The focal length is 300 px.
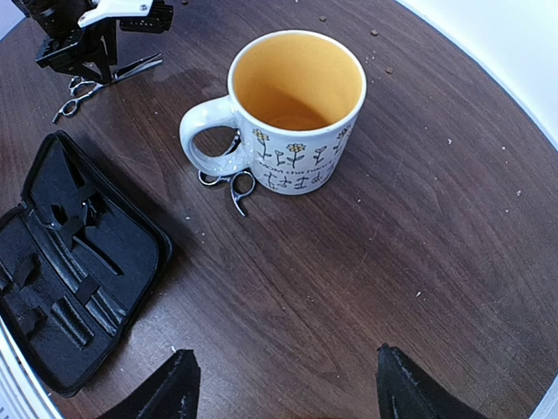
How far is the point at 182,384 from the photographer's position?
0.254 ft

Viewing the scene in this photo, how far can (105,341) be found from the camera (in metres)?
0.228

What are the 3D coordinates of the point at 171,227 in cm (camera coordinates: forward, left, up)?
(26.6, 10.6, -1.8)

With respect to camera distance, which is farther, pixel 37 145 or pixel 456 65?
pixel 456 65

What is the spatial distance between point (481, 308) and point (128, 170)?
396 mm

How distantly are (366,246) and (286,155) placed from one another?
127mm

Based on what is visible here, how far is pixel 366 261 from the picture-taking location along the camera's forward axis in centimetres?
26.0

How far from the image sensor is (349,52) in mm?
176

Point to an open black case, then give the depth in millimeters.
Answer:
(70, 253), 249 millimeters

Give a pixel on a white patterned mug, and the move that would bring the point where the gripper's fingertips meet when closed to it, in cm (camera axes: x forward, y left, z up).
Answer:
[292,113], offset (17.8, -0.7, 14.3)

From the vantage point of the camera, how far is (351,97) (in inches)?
7.44

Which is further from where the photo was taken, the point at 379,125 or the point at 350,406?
the point at 379,125

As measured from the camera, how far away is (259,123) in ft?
0.532

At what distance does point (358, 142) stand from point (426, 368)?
23.6cm

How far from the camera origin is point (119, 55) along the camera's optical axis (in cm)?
32.4

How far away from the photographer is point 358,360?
23.7 cm

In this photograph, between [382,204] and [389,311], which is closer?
[389,311]

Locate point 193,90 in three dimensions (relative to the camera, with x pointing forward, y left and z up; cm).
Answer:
(30.6, 10.2, 13.2)

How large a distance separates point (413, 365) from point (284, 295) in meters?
0.184
